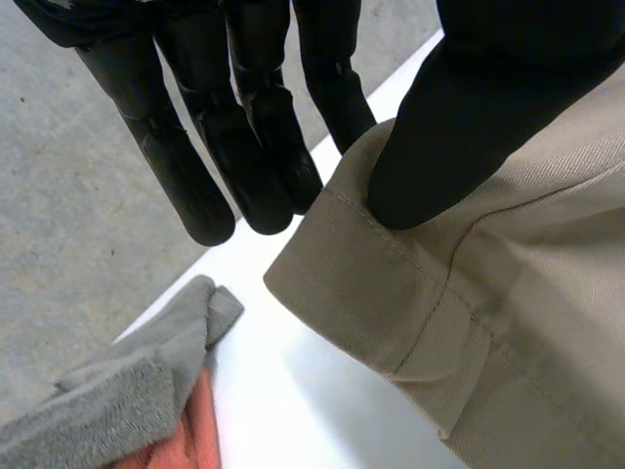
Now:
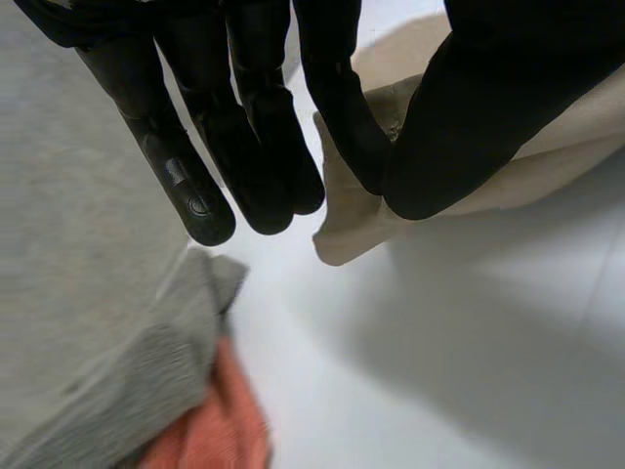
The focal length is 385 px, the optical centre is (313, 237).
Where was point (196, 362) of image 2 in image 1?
[176, 395]
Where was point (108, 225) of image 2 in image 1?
[131, 226]
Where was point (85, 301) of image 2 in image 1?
[91, 290]
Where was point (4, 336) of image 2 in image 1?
[11, 306]
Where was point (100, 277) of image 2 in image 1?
[110, 272]
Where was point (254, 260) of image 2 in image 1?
[252, 303]
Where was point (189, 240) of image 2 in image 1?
[200, 257]
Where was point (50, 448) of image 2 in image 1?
[34, 448]
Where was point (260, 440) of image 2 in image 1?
out of view
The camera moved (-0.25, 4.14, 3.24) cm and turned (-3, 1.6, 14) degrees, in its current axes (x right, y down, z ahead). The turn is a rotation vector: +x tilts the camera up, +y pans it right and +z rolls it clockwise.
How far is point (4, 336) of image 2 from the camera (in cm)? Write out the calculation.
Match in image 1: (11, 306)
Lens distortion: small
Corrected for the turn = (11, 306) rotated by (3, -1.6, -14) degrees = (21, 360)
Disparity in y = 360 - 336 = 24 px
Pixels from centre = 360 - 237 = 123 px
Depth = (focal length · move down - pixels from centre · move ahead) / disparity = (385 · 4.14 - 123 · 3.24) / 24 = (1593.9 - 398.52) / 24 = 1195.38 / 24 = 49.8 cm
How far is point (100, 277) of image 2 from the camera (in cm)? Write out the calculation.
Match in image 1: (110, 272)
Lens distortion: small
Corrected for the turn = (110, 272) rotated by (3, -1.6, -14) degrees = (110, 302)
Disparity in y = 302 - 277 = 25 px
Pixels from centre = 302 - 237 = 65 px
Depth = (focal length · move down - pixels from centre · move ahead) / disparity = (385 · 4.14 - 65 · 3.24) / 25 = (1593.9 - 210.6) / 25 = 1383.3 / 25 = 55.3 cm
